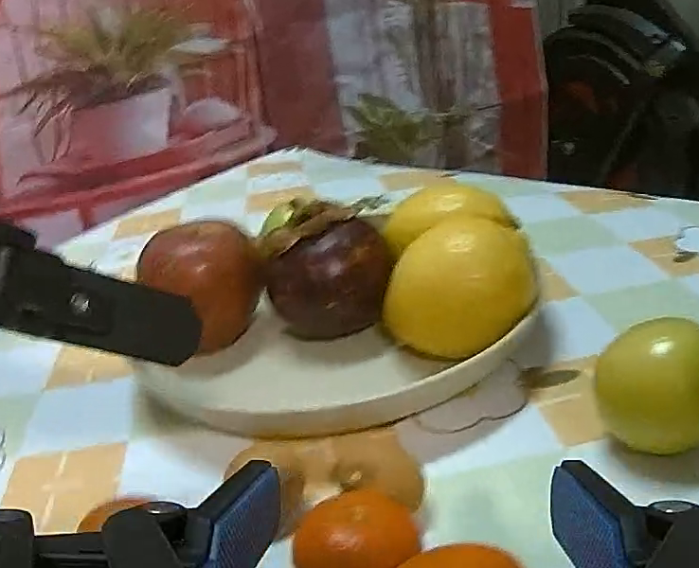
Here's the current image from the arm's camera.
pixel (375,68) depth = 104.8 centimeters
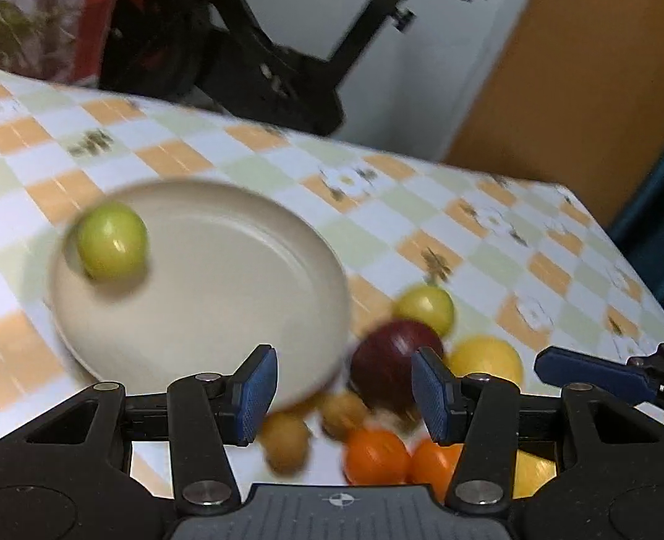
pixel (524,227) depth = 51.4 centimeters
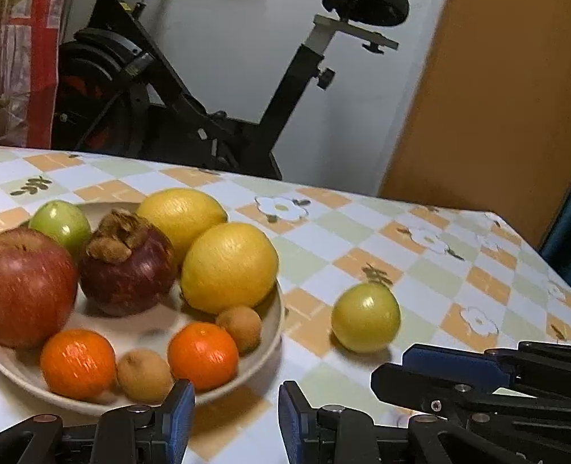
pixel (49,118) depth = 98.4 centimeters
